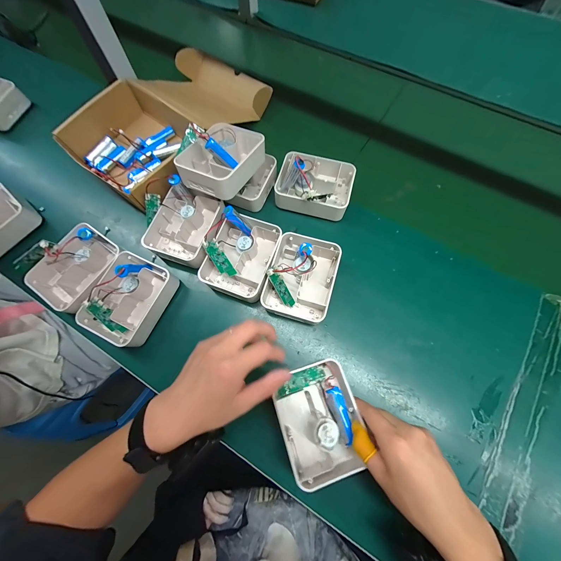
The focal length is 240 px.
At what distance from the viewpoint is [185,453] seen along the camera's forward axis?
265 mm

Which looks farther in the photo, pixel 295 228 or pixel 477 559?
pixel 295 228

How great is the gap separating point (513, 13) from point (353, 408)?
1.04m

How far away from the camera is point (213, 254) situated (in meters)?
0.37

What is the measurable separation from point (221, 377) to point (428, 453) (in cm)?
22.8

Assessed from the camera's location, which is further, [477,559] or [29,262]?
[29,262]

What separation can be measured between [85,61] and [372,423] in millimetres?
1087

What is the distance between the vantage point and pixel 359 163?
489 millimetres

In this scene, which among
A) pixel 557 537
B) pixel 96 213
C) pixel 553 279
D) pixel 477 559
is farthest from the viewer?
pixel 96 213

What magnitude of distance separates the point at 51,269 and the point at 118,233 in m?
0.12

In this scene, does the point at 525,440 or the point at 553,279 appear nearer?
the point at 525,440

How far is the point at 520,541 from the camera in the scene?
294 mm

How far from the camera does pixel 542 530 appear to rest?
29.8cm

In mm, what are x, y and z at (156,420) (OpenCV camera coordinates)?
(-126, 142, 247)

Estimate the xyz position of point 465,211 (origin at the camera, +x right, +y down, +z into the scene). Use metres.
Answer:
(0.341, -0.127, 0.450)

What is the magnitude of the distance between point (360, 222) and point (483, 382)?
12.00 inches

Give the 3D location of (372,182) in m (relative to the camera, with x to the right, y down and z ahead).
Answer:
(0.178, -0.189, 0.470)

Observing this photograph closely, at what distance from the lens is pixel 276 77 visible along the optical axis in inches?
29.46

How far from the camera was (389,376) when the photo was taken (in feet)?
1.18

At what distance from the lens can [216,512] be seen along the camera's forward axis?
1.169 feet

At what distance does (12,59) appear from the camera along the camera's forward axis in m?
0.58

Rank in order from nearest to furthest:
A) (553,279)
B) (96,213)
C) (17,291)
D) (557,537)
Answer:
(557,537) < (553,279) < (96,213) < (17,291)

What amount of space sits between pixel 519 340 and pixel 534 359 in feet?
0.10
